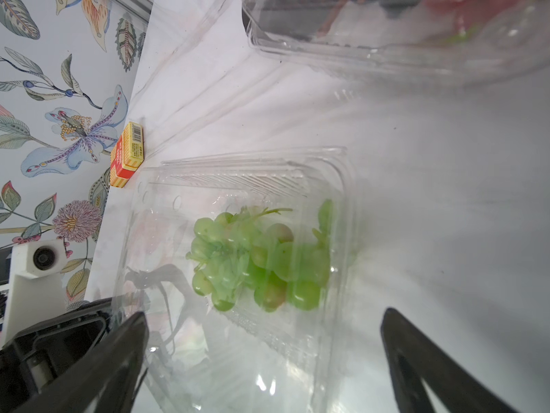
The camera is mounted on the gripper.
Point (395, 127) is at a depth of 5 inches.
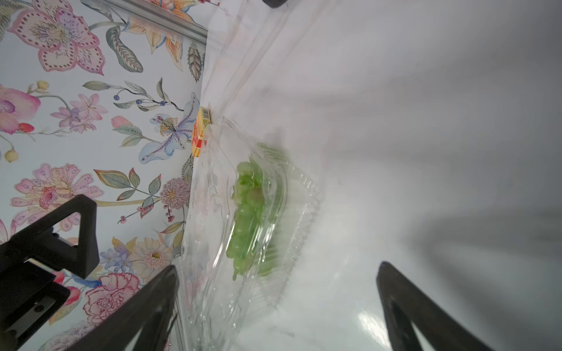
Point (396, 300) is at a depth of 3 inches.
